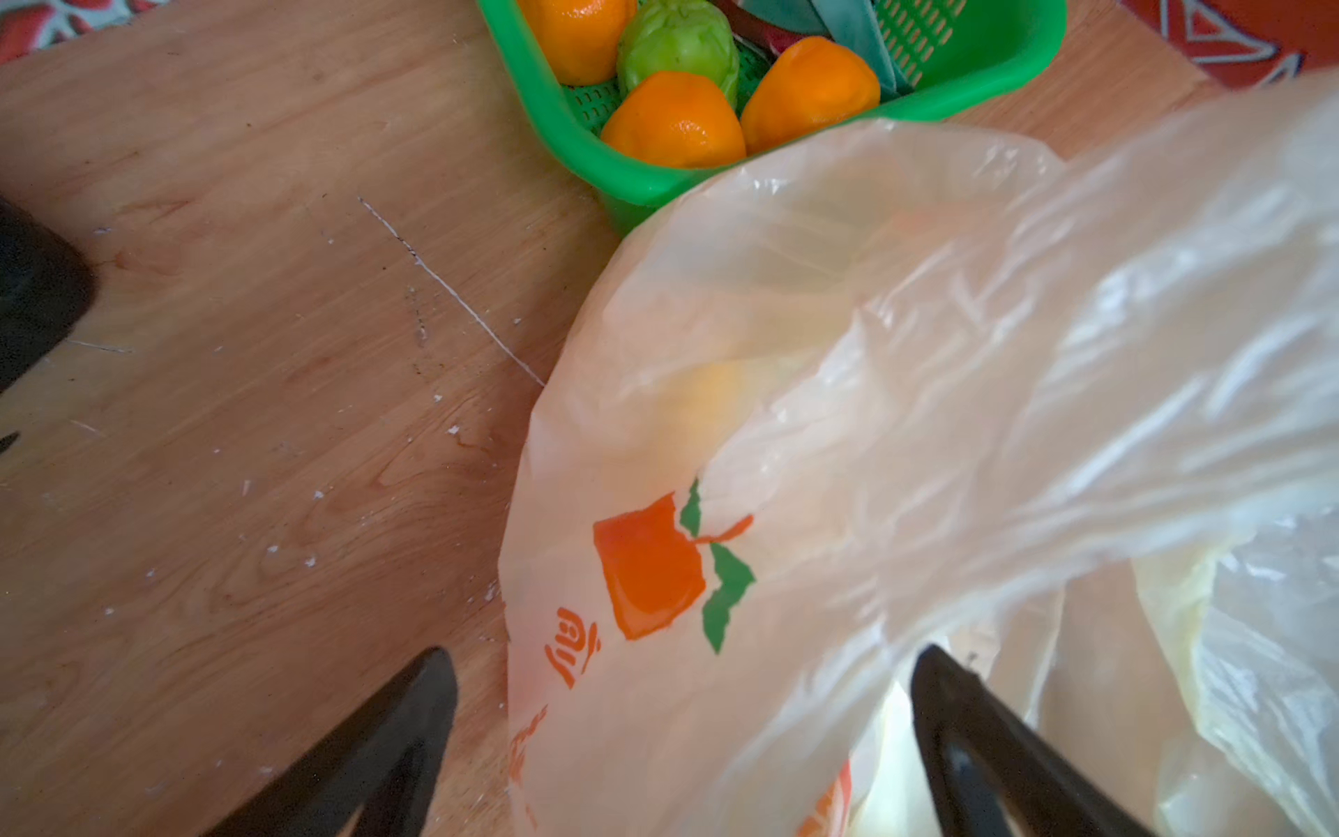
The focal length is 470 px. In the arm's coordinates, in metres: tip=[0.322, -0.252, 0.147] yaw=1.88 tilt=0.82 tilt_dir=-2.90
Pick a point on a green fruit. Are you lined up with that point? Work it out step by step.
Green fruit: at (677, 40)
Going straight down, the gripper lands at: (653, 626)
Offset right in the picture ≈ 0.006 m
Offset up in the picture ≈ 0.253 m
Picture right, in the arm's axes = (cos(yaw), sin(yaw)) = (cos(1.88), sin(1.88)) = (-0.304, 0.953)
Picture up, in the arm's axes = (-sin(yaw), cos(yaw)) = (-0.953, -0.304)
Move = offset right × picture right + offset up × picture up = 0.006 × (-0.304, 0.953) + 0.253 × (-0.953, -0.304) = (-0.243, -0.071) m
New position = tip + move = (0.322, -0.252) + (-0.243, -0.071) = (0.079, -0.323) m
Length of the move = √((-0.243)² + (-0.071)²) = 0.253 m
Lined up (within 0.02 m)? 0.253 ≥ 0.02, so no
